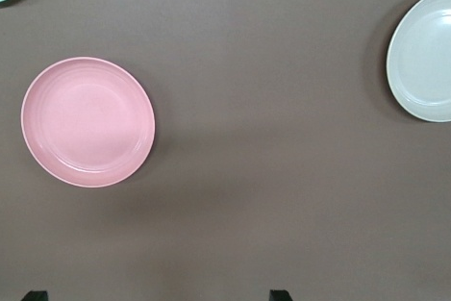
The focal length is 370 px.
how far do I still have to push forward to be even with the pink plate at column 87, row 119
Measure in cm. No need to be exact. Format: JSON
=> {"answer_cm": 42}
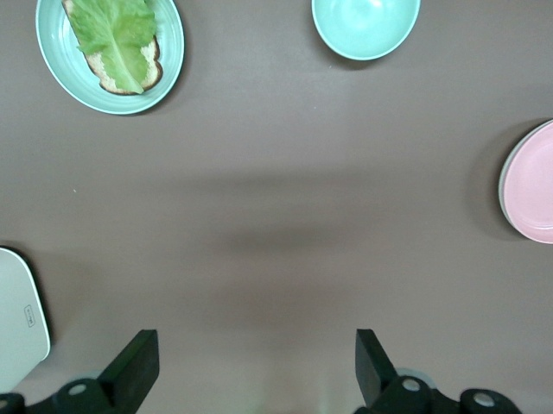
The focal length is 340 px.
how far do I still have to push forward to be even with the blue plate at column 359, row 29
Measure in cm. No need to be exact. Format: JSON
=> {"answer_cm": 32}
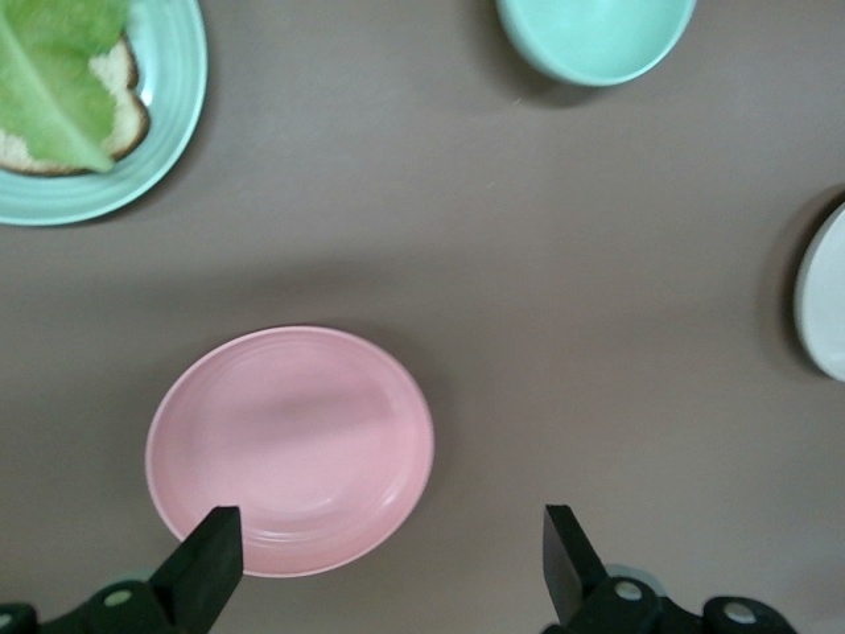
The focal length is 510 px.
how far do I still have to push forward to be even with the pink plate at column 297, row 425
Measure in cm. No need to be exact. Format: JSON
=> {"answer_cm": 22}
